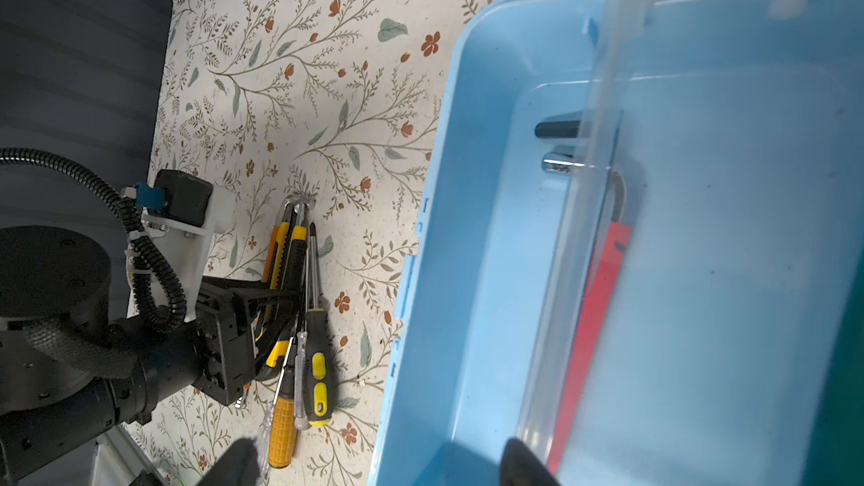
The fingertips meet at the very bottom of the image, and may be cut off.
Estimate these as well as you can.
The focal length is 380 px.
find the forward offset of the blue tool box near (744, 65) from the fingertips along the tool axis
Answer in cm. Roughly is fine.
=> 12 centimeters
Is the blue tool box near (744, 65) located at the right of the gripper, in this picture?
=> yes
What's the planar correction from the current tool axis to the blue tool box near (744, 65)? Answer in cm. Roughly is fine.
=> right 17 centimeters and up 8 centimeters
